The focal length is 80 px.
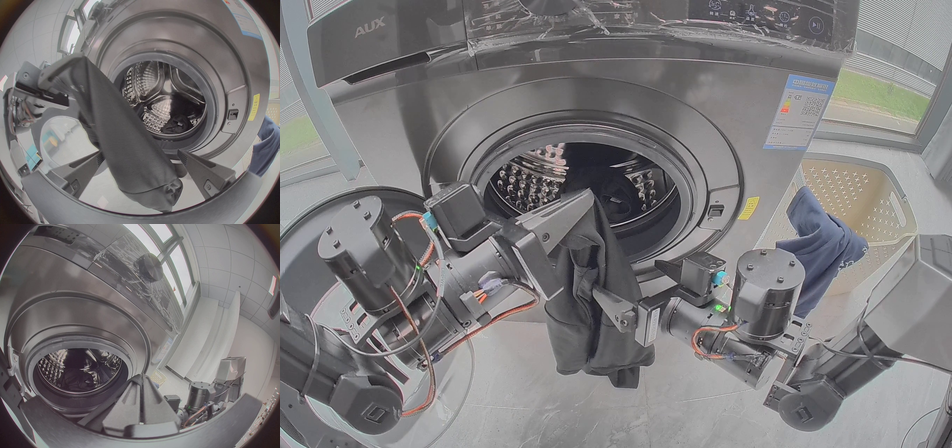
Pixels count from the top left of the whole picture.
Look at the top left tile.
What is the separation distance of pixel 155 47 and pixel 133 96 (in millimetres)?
439

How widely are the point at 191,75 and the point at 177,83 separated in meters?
0.300

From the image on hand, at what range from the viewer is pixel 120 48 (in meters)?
0.134

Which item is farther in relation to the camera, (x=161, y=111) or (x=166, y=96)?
(x=161, y=111)

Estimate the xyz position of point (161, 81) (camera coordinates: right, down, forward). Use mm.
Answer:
(116, -169, 397)

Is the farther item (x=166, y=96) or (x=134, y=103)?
(x=134, y=103)

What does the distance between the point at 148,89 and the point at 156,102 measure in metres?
0.109

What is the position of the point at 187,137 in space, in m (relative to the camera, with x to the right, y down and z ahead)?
(0.163, 0.090, 0.228)

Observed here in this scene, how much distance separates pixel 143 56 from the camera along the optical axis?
117 millimetres

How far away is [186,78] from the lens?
33.5 centimetres

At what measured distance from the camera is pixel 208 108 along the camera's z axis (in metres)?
0.108

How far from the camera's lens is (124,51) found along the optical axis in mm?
135

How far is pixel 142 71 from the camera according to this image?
42.8cm

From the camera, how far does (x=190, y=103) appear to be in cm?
39.4

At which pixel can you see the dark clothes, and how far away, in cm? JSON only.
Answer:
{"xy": [175, 123], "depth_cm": 31.7}

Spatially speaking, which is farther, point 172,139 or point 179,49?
point 172,139

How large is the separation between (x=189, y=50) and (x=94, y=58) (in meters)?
0.233

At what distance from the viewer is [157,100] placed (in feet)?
1.631
